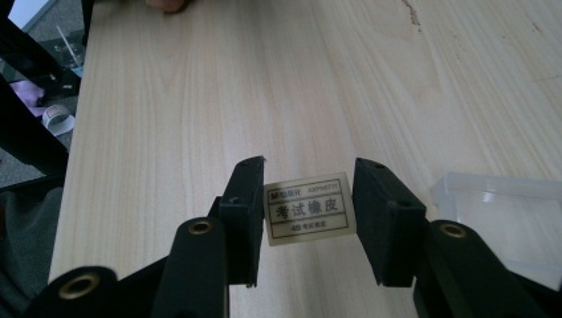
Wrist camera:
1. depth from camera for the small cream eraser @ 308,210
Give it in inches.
3.5
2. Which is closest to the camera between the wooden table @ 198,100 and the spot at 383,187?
spot at 383,187
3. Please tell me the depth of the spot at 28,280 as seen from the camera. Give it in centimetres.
24.4
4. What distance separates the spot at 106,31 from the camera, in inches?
9.6
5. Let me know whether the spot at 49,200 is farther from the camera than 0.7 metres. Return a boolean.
false
